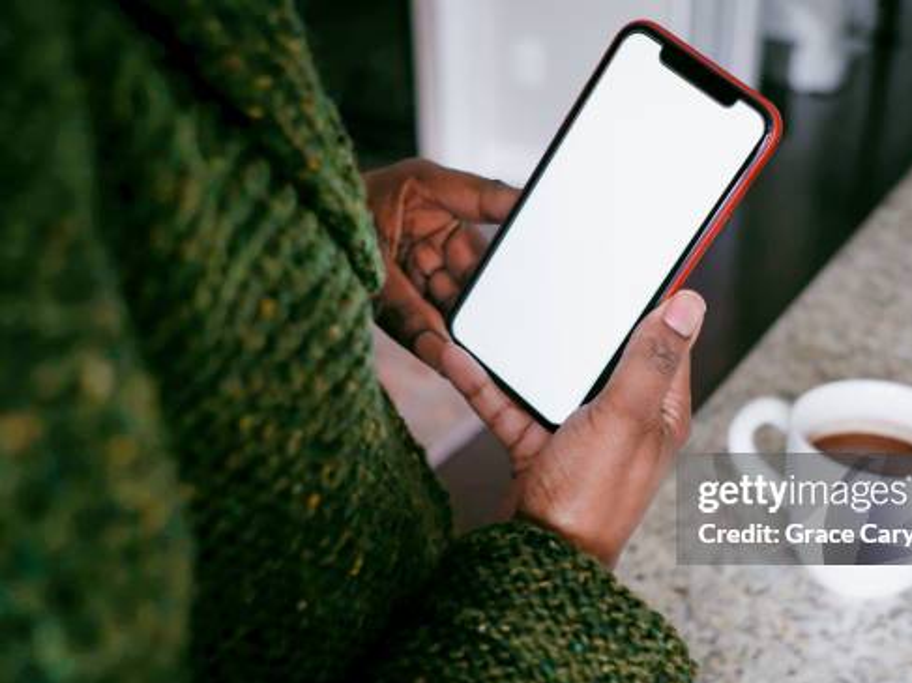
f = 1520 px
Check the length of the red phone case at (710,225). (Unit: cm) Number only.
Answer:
14.4
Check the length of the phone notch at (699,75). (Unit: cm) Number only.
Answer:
3.4
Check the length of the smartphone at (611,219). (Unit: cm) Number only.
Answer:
14.9
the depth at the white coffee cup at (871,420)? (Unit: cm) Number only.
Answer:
56.6
